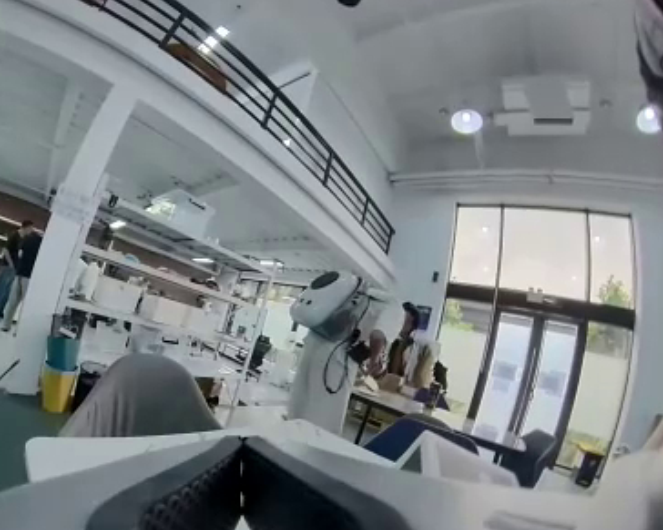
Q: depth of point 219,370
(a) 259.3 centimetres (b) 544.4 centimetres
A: a
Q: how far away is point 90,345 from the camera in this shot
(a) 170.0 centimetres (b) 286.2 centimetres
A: a
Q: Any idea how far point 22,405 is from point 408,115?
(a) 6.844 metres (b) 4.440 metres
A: a
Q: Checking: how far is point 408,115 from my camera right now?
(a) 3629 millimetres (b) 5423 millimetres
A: b
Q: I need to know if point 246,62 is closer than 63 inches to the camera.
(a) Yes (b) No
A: b
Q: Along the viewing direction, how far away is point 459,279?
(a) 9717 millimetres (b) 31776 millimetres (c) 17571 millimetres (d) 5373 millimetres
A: d
